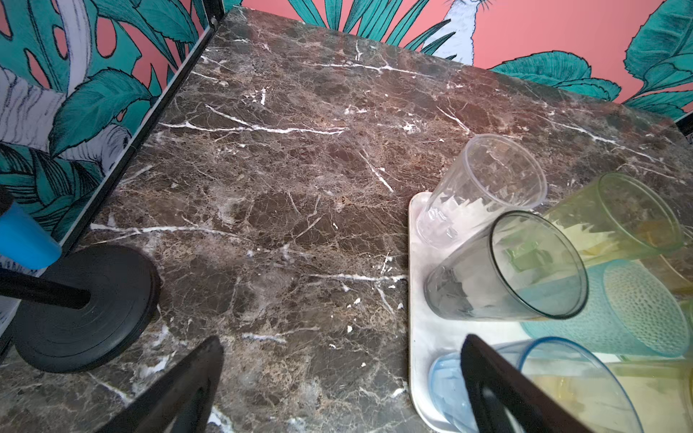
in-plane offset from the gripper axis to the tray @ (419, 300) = 10.1cm right, 14.7cm down
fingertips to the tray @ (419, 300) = 24.3cm
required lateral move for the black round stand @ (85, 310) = left
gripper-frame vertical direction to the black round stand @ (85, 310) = down
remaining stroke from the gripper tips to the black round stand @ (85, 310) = 10.6cm
